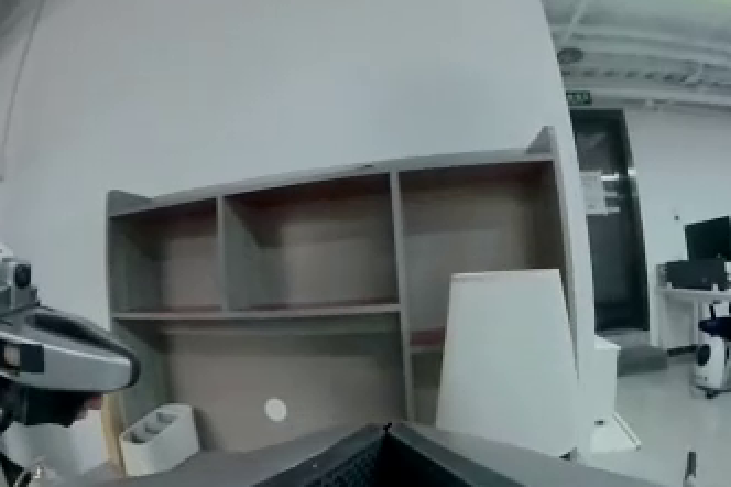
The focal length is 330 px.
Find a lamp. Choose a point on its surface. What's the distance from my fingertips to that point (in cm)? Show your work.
Where the fingertips would meet: at (379, 409), depth ~ 10.7 cm
Lamp: at (516, 362), depth ~ 28.2 cm
Forward = object depth - fingertip depth = 28.2 - 10.7 = 17.5 cm
Right of the fingertips ~ 11.2 cm
Down from the fingertips ~ 4.6 cm
Distance = sqrt(forward**2 + right**2 + down**2) = sqrt(17.5**2 + 11.2**2 + 4.6**2) = 21.3 cm
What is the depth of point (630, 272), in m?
3.04
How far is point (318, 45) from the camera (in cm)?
66.5
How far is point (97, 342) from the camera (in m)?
0.18
